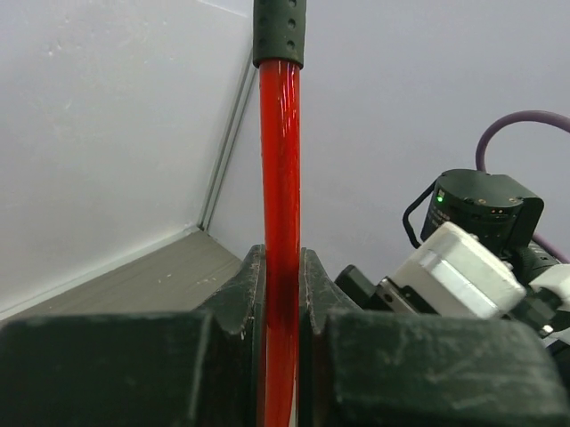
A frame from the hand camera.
Report the depth difference of the surface at column 425, row 83 with respect to the surface at column 443, row 199. Answer in centimetres. roughly 44.5 centimetres
camera to the surface at column 391, row 141 distance pls
Answer in centimetres. roughly 74.7 centimetres
Identify the one closer to the camera: the surface at column 179, row 172 or the surface at column 544, row 48. the surface at column 544, row 48
quick check: the surface at column 476, row 182 or the surface at column 370, row 91 closer to cam? the surface at column 476, row 182
Distance of the surface at column 476, row 182 relative to the surface at column 391, row 141 (centimetres)? roughly 52.7 centimetres
